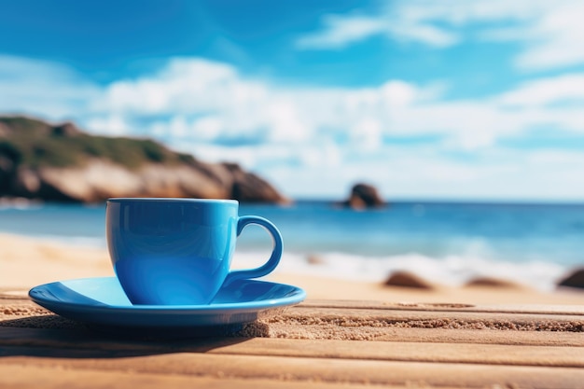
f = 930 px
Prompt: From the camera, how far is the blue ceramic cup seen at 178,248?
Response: Depth: 21.6 inches.

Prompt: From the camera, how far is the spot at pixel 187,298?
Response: Depth: 22.2 inches.

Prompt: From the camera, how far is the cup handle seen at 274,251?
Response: Depth: 23.1 inches.

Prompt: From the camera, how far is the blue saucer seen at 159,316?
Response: Depth: 18.9 inches.

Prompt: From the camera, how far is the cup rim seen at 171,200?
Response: Depth: 21.6 inches.

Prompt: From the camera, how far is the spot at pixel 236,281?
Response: Depth: 24.5 inches.

